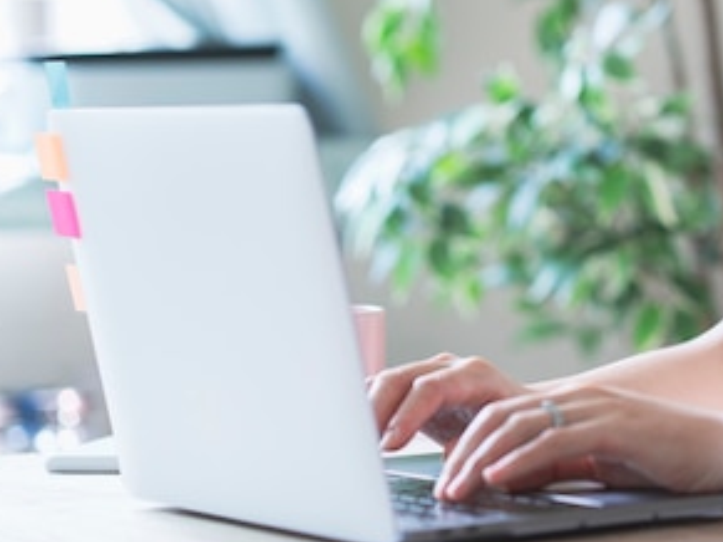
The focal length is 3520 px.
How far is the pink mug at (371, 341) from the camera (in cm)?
231.9
